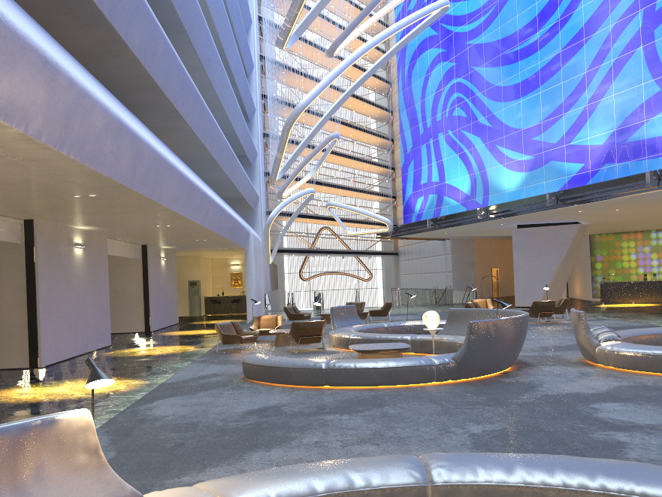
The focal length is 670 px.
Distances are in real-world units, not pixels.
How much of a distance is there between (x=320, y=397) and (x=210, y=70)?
14.9 metres

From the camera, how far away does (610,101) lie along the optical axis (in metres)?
24.8

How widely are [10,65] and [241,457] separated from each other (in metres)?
4.42

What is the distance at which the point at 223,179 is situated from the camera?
3171 centimetres

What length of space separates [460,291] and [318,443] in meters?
37.8

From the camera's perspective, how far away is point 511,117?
3071 cm

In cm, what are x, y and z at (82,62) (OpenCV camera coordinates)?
(-544, -407, 1468)

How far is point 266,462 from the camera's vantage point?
636 centimetres

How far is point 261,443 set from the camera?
715cm

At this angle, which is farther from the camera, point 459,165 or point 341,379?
point 459,165

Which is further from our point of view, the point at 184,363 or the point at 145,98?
the point at 145,98

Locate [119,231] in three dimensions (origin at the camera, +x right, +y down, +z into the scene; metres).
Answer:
(-6.26, -0.51, 19.71)

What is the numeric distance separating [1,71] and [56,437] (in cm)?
392

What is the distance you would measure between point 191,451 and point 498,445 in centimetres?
317

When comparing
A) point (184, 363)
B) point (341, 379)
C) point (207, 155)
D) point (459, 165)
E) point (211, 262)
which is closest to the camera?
point (341, 379)

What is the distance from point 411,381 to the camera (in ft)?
34.3

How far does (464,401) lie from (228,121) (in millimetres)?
23949

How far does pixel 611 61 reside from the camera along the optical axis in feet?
81.4

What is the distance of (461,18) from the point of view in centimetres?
3467

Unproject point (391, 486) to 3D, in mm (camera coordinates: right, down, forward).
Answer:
(407, 1592, 4398)

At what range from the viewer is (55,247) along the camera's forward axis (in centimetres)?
1646

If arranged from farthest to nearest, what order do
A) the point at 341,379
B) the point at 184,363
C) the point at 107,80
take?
the point at 107,80
the point at 184,363
the point at 341,379

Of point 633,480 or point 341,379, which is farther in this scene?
point 341,379
